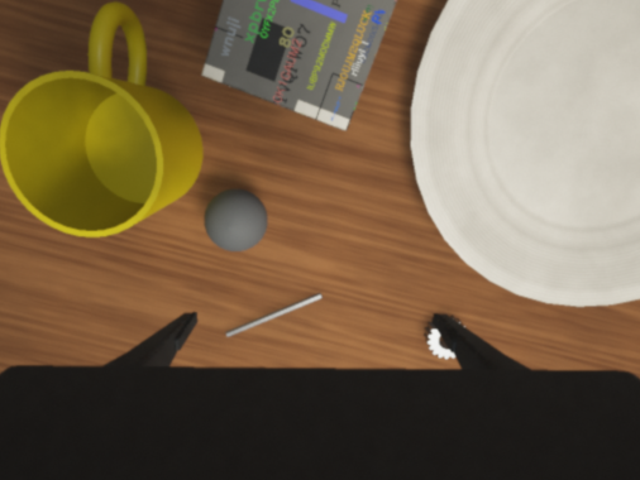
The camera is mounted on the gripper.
1. does pixel [175, 167] sit further than 10 centimeters away from the lens
Yes
2. Tell me the distance from the viewpoint to the ball near [235, 220]. Answer in a sentence.
It's about 24.3 centimeters away.
3. What's the distance to the mug near [99, 139] from the camera position? Tell me briefly.
Somewhere near 26.2 centimeters.
4. What distance separates the plate near [572, 115] from the camera? Tell me briefly.
Roughly 26.7 centimeters.
